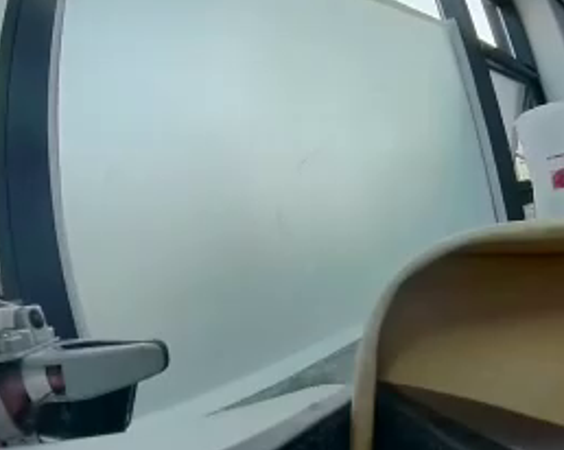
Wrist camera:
### The surface at column 267, row 212 is how far from the camera? No need to be exact.
approx. 34 inches

### I'm trying to tell which is farther from the camera, the surface at column 337, row 252 or the surface at column 536, row 22.
the surface at column 536, row 22

### What's the distance from my viewpoint to the surface at column 81, row 276? No need to be exact.
approx. 27 inches

### Of the surface at column 186, row 239 and the surface at column 353, row 247, which lies nearer to the camera?
the surface at column 186, row 239

### Find the distance between the surface at column 337, row 252 and the surface at column 353, row 247. No need to be exact.
approx. 2 inches

### What's the depth of the surface at column 167, row 25 in this frame? No need to be exact.
approx. 31 inches

